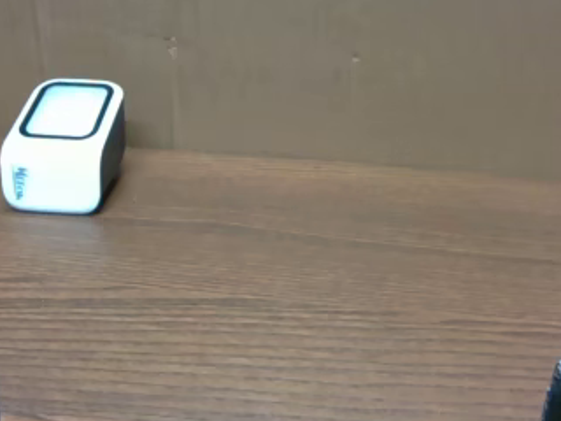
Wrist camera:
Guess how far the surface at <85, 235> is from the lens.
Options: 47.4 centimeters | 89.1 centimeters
47.4 centimeters
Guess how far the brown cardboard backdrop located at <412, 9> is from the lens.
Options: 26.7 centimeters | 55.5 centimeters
55.5 centimeters
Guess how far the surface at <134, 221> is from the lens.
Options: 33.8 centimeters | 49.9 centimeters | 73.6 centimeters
49.9 centimeters
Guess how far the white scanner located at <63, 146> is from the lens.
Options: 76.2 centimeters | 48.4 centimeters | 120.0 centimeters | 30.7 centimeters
48.4 centimeters
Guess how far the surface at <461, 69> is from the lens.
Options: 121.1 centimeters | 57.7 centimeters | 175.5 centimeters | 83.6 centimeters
57.7 centimeters
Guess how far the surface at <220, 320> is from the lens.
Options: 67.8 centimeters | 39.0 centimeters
39.0 centimeters
